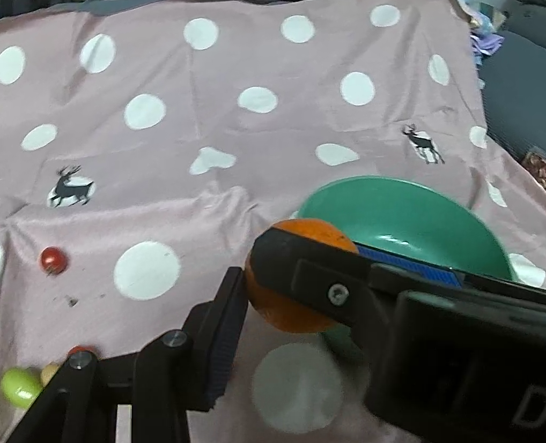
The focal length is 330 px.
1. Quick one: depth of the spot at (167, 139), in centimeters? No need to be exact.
47 centimeters
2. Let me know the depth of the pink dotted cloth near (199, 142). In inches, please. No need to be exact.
18 inches
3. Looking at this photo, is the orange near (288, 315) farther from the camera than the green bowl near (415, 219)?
nope
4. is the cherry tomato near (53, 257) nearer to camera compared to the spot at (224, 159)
yep
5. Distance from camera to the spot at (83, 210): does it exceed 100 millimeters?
yep
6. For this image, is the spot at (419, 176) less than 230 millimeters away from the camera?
nope
